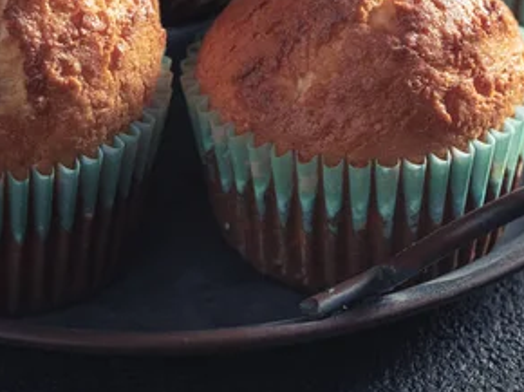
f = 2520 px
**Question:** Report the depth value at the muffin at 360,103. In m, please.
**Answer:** 0.475 m

